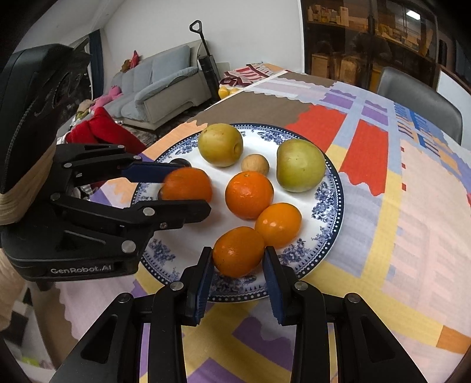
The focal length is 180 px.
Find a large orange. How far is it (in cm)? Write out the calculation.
Pixel: (188, 183)
Edges: (163, 182), (211, 185)
Span in the image = √((211 − 163)² + (185 − 182)²) = 48 px
Physical span ≈ 3.8 cm
Depth = focal length × physical span / span in the image = 180 × 3.8 / 48 = 14.2 cm
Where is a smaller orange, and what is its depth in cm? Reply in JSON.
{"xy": [238, 250], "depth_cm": 10.3}
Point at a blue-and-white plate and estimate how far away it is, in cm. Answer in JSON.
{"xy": [329, 191], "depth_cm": 15.3}
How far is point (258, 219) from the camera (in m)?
0.135
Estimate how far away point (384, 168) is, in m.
0.176
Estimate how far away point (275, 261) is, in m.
0.097
